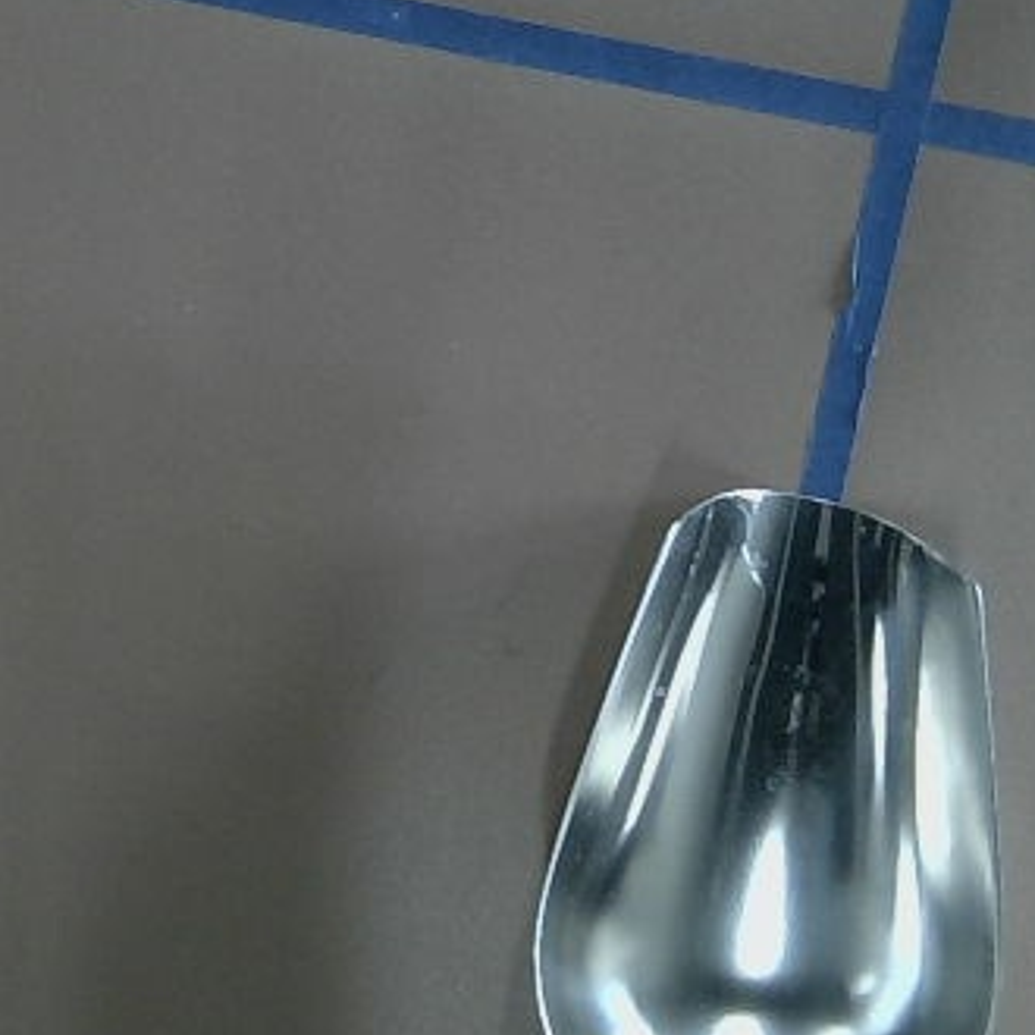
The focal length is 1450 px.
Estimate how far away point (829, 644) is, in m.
0.32
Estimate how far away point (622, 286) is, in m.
0.33
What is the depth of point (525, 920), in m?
0.34
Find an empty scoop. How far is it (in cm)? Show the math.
Pixel: (773, 857)
Edges: (569, 796), (998, 915)
Span in pixels = √((998 - 569)² + (915 - 796)²) = 445 px
True span ≈ 9.6 cm
Depth = focal length · true span / span in pixels = 1450 · 9.6 / 445 = 31.3 cm
